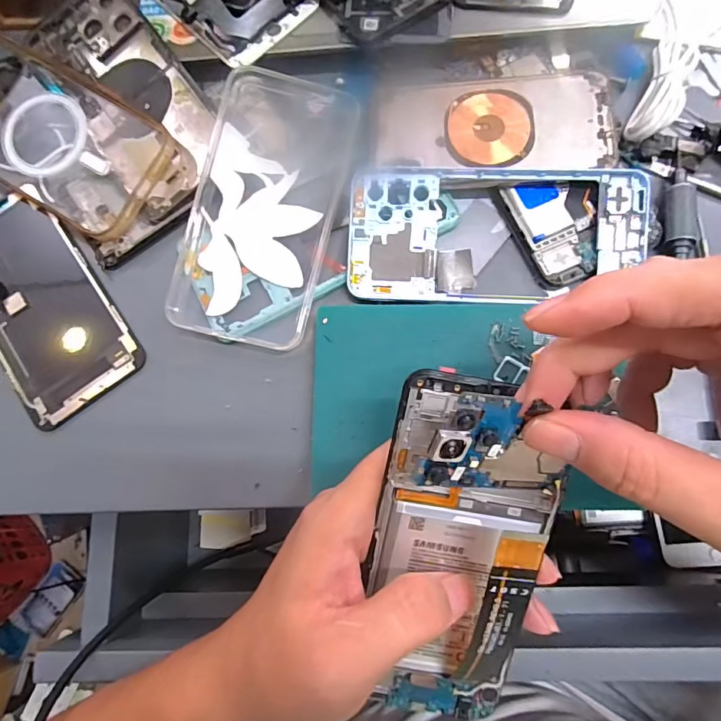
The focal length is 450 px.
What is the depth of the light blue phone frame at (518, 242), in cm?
25.8
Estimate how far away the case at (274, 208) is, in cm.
26.9
